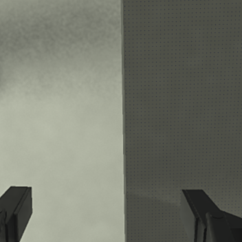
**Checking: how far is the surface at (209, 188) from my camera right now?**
Approx. 134.0 centimeters

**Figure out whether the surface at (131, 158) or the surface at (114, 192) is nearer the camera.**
The surface at (114, 192)

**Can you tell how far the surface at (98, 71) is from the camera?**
Approx. 30.0 centimeters

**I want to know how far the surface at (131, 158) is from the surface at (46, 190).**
Approx. 97.9 centimeters

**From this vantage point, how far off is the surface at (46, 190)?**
Approx. 32.2 centimeters

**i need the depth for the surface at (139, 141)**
Approx. 127.9 centimeters

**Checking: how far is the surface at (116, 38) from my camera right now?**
Approx. 29.5 centimeters

